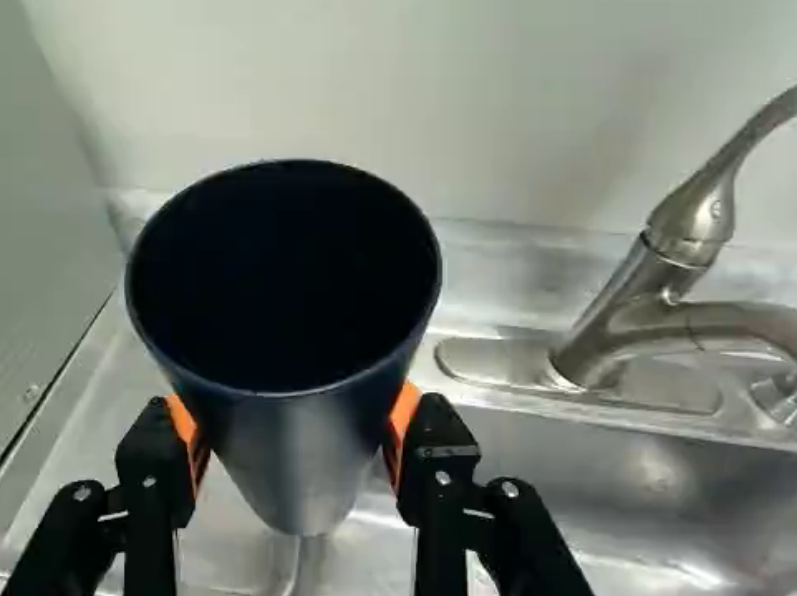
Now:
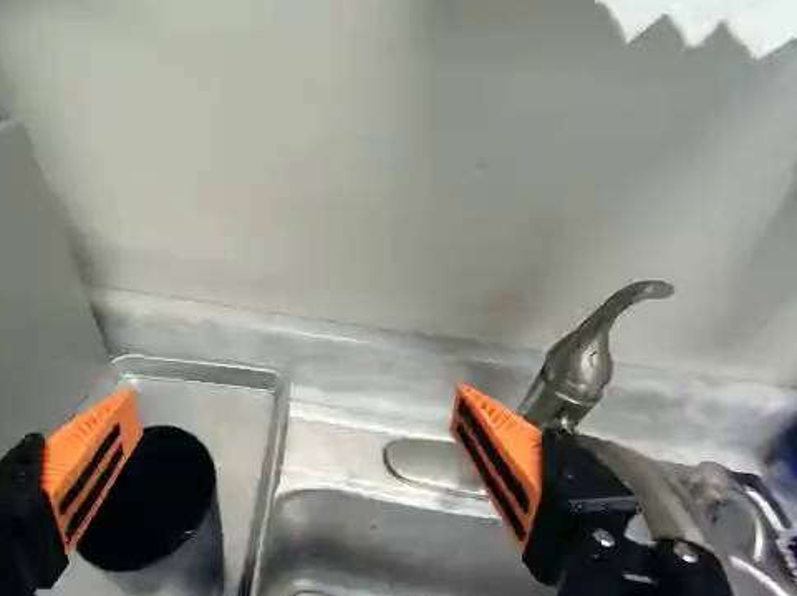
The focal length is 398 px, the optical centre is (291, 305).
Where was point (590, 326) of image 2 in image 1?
[714, 169]
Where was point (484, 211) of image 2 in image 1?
[574, 38]
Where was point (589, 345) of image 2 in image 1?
[709, 193]
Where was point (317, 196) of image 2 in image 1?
[360, 35]
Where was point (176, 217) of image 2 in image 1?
[189, 84]
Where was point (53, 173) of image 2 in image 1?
[43, 36]
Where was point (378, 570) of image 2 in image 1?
hidden
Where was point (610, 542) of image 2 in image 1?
on the gripper
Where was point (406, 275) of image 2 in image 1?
[467, 141]
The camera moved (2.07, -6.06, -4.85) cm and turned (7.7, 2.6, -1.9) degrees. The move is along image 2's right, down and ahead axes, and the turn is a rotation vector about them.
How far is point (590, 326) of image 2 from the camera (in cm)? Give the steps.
Match in image 1: (714, 169)
Lens distortion: too large to triangulate
Depth by eye ≈ 30.8 cm
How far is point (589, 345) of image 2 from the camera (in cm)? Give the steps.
Match in image 1: (709, 193)
Lens distortion: too large to triangulate
Depth by eye ≈ 31.1 cm
